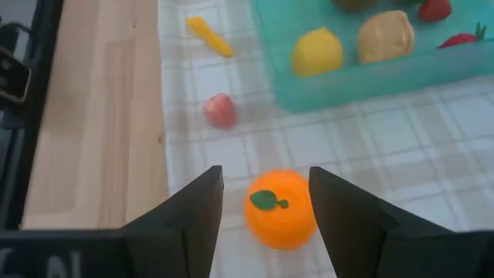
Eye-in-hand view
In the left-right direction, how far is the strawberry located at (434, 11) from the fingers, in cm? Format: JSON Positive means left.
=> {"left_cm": -16.8}
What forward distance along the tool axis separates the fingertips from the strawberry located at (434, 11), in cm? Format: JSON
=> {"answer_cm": 16.7}
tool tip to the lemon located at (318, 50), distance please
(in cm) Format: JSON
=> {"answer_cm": 13.5}
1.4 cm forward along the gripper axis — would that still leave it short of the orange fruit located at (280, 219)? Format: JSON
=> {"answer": true}
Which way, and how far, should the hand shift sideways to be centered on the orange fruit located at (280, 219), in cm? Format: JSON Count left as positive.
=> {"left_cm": -1.1}
